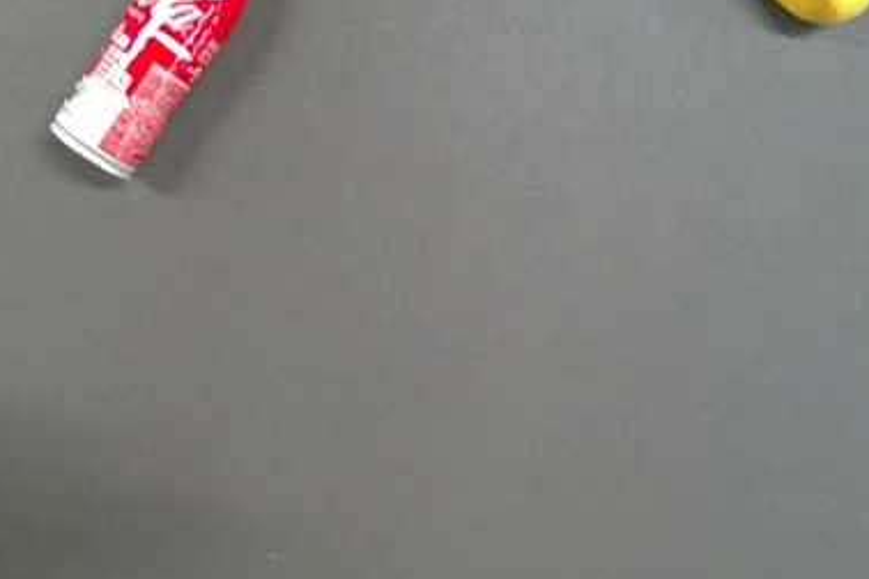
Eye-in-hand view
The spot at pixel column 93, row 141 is 4.5 cm above the tabletop.
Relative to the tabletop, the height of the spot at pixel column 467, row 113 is 0.0 cm.
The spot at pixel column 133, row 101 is 4.4 cm above the tabletop.
